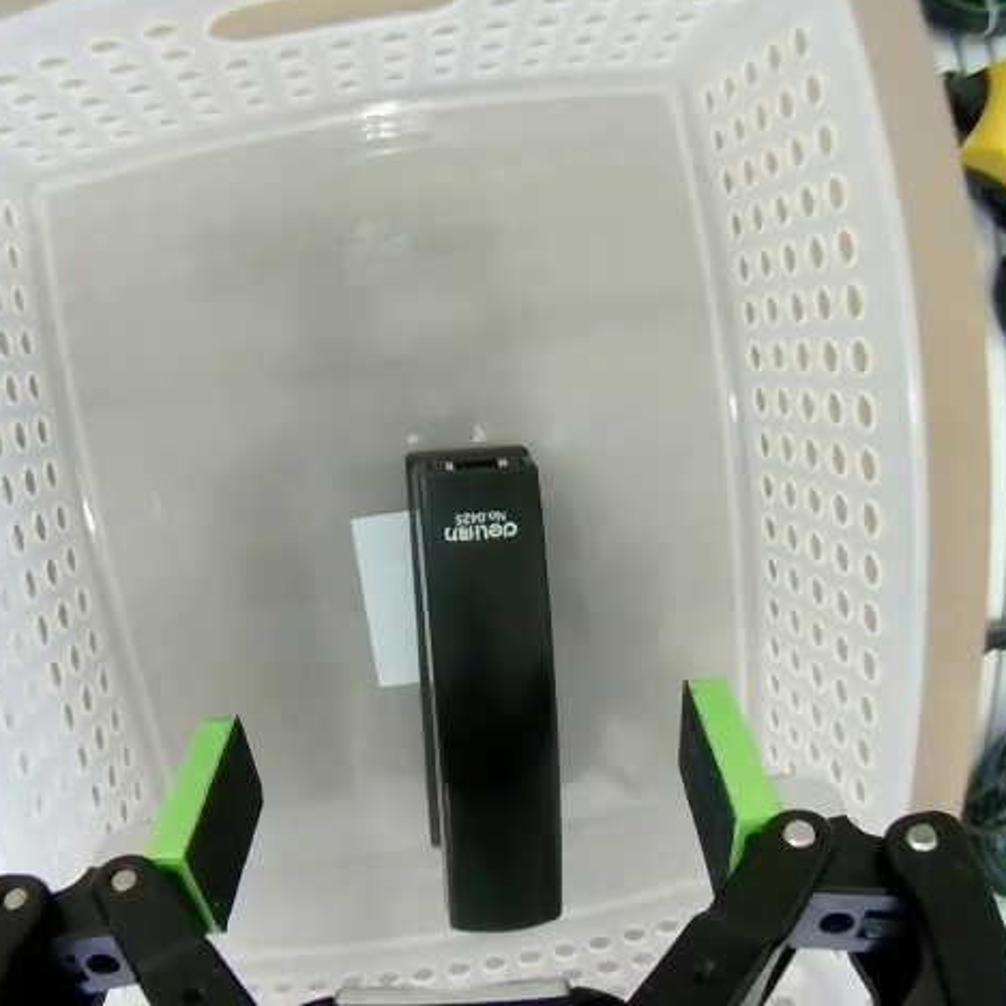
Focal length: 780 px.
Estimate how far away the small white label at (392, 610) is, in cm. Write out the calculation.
Actual size: about 5.0 cm
Opposite edges: (378, 514), (403, 684)
Size in pixels = sqrt((403 - 378)^2 + (684 - 514)^2) = 172 px
Depth = focal length * actual size / size in pixels = 780 * 5.0 / 172 = 22.7 cm
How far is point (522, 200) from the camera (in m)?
0.19
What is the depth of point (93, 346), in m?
0.20
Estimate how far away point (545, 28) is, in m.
0.16
